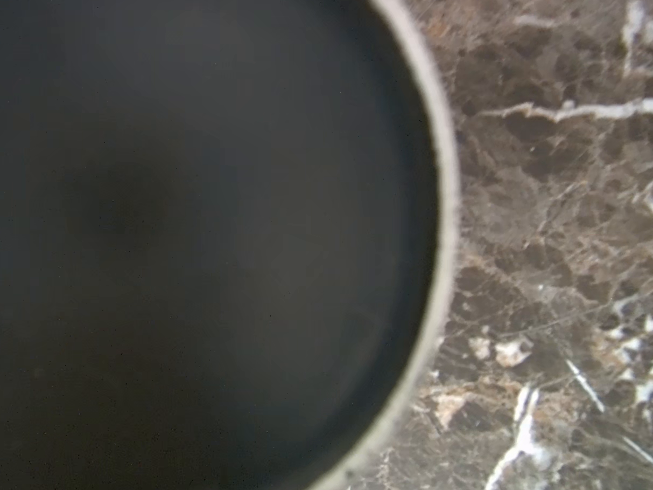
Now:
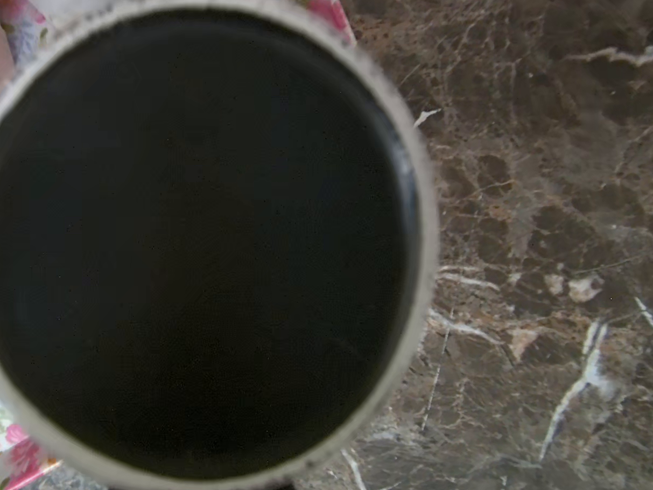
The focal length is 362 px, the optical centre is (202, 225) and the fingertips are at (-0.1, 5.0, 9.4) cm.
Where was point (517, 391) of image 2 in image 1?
[446, 460]
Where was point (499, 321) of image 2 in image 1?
[423, 387]
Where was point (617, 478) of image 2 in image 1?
out of view
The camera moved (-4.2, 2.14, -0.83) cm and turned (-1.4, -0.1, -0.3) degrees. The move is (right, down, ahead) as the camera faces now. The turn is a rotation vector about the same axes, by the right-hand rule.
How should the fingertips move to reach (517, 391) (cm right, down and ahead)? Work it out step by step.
Match in image 1: (446, 460)
Lens distortion: small
Corrected for the turn = (446, 460) rotated by (1.4, 0.1, 0.3) degrees = (442, 449)
Shift in x = 442 - 517 = -75 px
Pixels from centre = 442 - 202 = 240 px
Depth = (focal length * move right - pixels from centre * move ahead) / shift = (362 * (-4.2) - 240 * (-0.83)) / (-75) = (-1520.4 - (-199.2)) / (-75) = -1321.2 / (-75) = 17.6 cm
Right of the camera: about 15.4 cm
Down from the camera: about 7.5 cm
From the fingertips = (right, down, depth) - fingertips = (15.4, 7.5, 17.6) - (-0.1, 5.0, 9.4) = (15.5, 2.5, 8.2) cm
If I closed now, would that point be between the fingertips? no
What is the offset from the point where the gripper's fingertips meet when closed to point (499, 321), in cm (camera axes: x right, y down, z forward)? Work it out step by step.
Match in image 1: (423, 387)
Lens distortion: small
Corrected for the turn = (423, 387) rotated by (1.4, 0.1, 0.3) degrees = (421, 378)
Shift in x = 421 - 499 = -78 px
Pixels from centre = 421 - 202 = 219 px
Depth = (focal length * move right - pixels from centre * move ahead) / shift = (362 * (-4.2) - 219 * (-0.83)) / (-78) = (-1520.4 - (-181.77)) / (-78) = -1338.63 / (-78) = 17.2 cm
Right of the camera: about 14.1 cm
Down from the camera: about 4.3 cm
From the fingertips = (right, down, depth) - fingertips = (14.1, 4.3, 17.2) - (-0.1, 5.0, 9.4) = (14.2, -0.7, 7.8) cm
If I closed now, would that point be between the fingertips? no
